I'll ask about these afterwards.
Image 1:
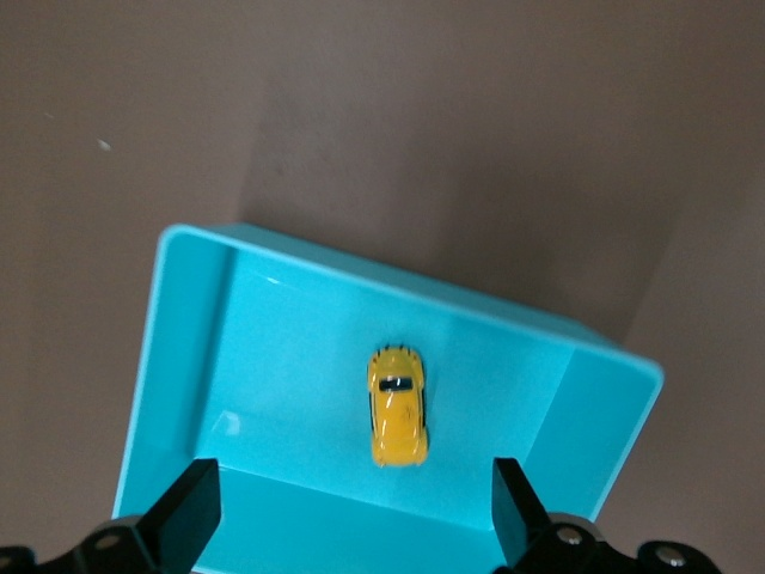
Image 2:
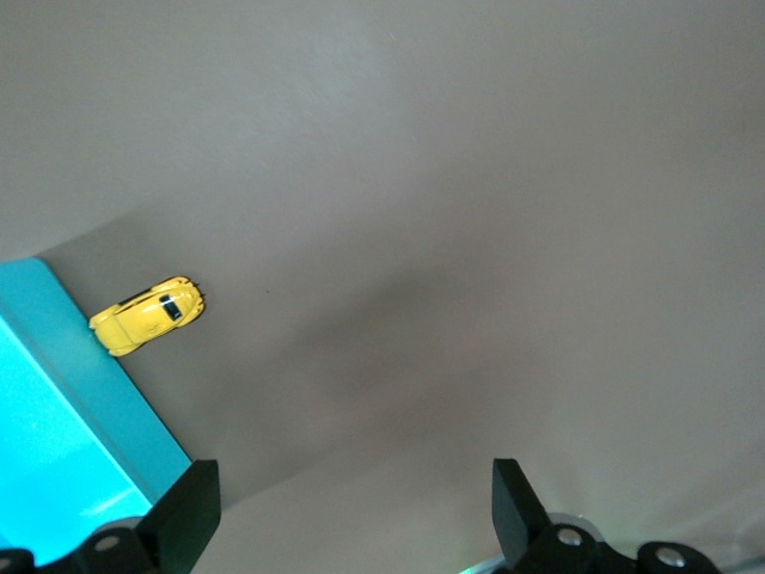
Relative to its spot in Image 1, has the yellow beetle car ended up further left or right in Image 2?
left

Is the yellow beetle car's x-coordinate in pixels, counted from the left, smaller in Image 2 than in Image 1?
yes

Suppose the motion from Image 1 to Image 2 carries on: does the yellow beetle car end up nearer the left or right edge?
left

